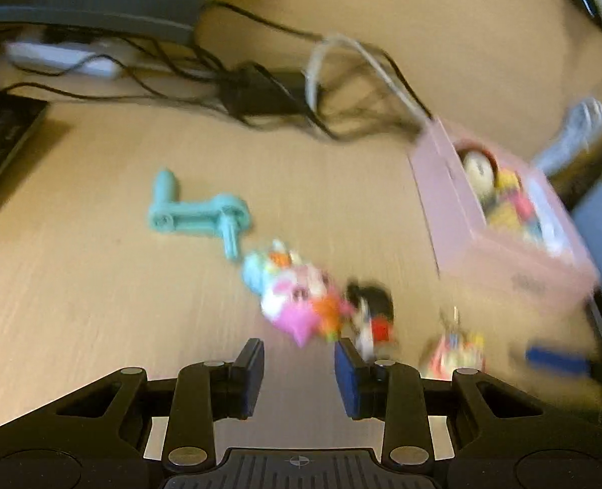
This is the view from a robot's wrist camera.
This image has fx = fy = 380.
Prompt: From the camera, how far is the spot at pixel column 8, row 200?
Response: 21.2 centimetres.

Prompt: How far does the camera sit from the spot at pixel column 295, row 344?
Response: 22.7 centimetres.

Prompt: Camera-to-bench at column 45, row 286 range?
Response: 18.7 centimetres.

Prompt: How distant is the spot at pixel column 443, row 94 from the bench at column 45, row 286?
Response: 46.9 centimetres.

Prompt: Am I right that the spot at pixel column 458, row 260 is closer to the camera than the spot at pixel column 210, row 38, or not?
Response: Yes.

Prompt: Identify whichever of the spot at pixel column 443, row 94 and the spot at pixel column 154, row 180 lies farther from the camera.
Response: The spot at pixel column 443, row 94.

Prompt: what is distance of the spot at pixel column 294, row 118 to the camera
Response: 41.0 centimetres.

